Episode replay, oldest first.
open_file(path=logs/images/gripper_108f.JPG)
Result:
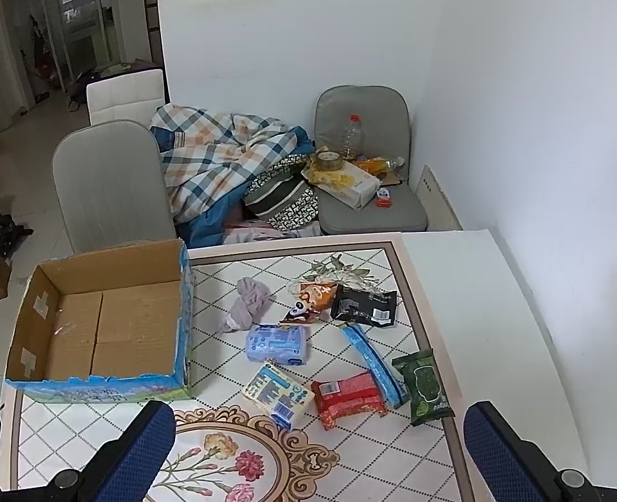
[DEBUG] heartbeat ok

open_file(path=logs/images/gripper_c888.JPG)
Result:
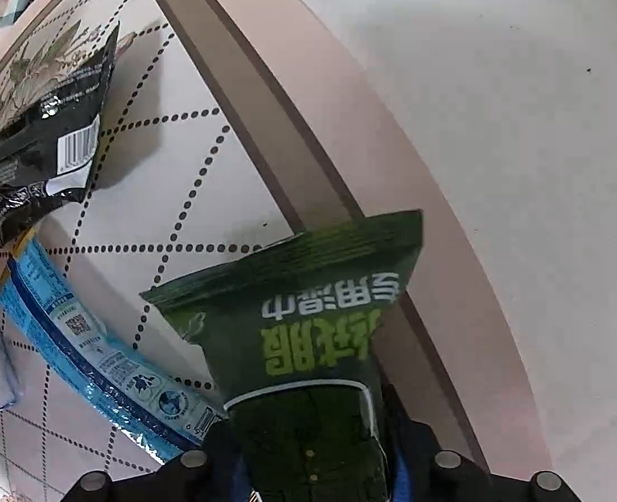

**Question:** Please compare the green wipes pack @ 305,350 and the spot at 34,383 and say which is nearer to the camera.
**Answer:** the green wipes pack @ 305,350

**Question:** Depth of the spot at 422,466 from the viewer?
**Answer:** 6.9 centimetres

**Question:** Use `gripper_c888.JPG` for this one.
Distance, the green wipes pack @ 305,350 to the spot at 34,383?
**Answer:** 18.2 centimetres

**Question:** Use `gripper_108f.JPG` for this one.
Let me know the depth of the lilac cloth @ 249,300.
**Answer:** 58.9 centimetres

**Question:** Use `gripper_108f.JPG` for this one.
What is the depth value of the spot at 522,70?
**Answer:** 66.0 centimetres

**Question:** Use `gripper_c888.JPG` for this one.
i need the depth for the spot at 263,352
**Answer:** 7.9 centimetres

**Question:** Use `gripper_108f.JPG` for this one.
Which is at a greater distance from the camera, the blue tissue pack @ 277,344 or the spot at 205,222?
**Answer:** the spot at 205,222

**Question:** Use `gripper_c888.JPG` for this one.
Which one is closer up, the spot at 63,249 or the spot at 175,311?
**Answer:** the spot at 175,311

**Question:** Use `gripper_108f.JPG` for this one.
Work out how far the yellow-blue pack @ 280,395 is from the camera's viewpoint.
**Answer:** 46.8 centimetres

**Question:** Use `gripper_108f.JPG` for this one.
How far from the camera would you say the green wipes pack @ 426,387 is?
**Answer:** 48.6 centimetres

